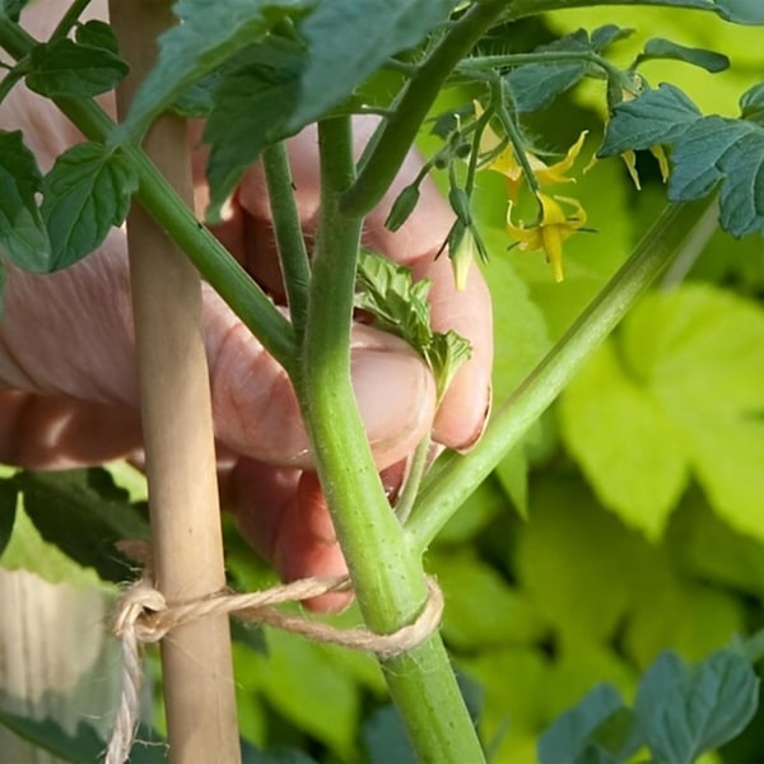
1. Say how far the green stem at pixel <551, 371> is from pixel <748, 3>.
12.1 cm
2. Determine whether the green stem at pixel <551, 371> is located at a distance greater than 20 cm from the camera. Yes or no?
yes
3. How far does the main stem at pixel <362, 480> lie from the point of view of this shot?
46.5 cm
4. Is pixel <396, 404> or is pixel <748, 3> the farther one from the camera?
pixel <396, 404>
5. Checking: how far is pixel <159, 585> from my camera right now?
48.2 cm
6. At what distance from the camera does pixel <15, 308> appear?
59.0 cm
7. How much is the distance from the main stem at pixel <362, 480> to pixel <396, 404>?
6.9 cm
